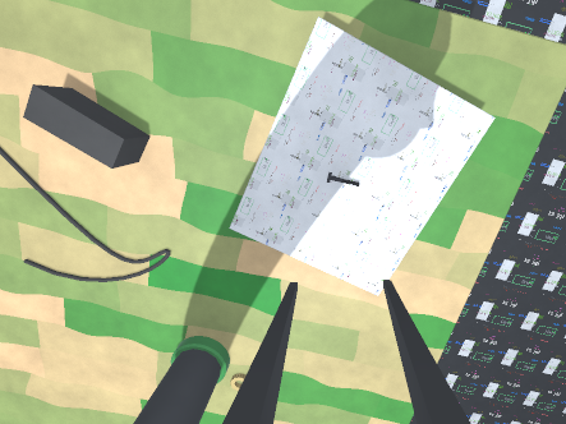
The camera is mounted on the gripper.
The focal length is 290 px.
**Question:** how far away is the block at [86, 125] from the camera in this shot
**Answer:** From the lens, the block at [86, 125] is about 36.3 centimeters away.

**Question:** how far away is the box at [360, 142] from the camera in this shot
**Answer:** From the lens, the box at [360, 142] is about 31.1 centimeters away.

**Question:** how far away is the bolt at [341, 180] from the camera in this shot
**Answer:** From the lens, the bolt at [341, 180] is about 32.0 centimeters away.

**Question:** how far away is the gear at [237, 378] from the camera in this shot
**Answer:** From the lens, the gear at [237, 378] is about 51.0 centimeters away.

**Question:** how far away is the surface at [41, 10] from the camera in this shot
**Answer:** From the lens, the surface at [41, 10] is about 38.0 centimeters away.

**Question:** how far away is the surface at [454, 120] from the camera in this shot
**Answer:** From the lens, the surface at [454, 120] is about 28.5 centimeters away.

